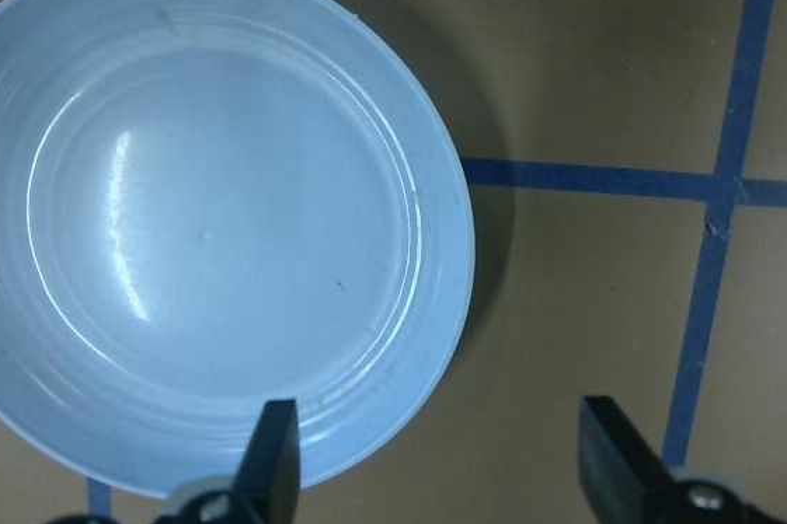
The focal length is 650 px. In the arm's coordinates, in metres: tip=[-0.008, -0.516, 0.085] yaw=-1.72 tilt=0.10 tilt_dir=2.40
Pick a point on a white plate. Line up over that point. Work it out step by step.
White plate: pixel (204, 201)
Spot straight below the gripper: (434, 320)
Offset right in the image ~ -0.085 m
Offset up in the image ~ 0.042 m
Image right, in the arm's axes = (cos(yaw), sin(yaw)) = (cos(-1.72), sin(-1.72)) = (-0.149, -0.989)
Image up, in the arm's axes = (-sin(yaw), cos(yaw)) = (0.989, -0.149)
Move = offset right * image right + offset up * image up = -0.085 * (-0.149, -0.989) + 0.042 * (0.989, -0.149) = (0.054, 0.078) m
Target = tip + move = (-0.008, -0.516) + (0.054, 0.078) = (0.046, -0.438) m
Distance to move = sqrt(0.054**2 + 0.078**2) = 0.095 m
Lined up to begin with (within 0.02 m)? 0.095 >= 0.02, so no
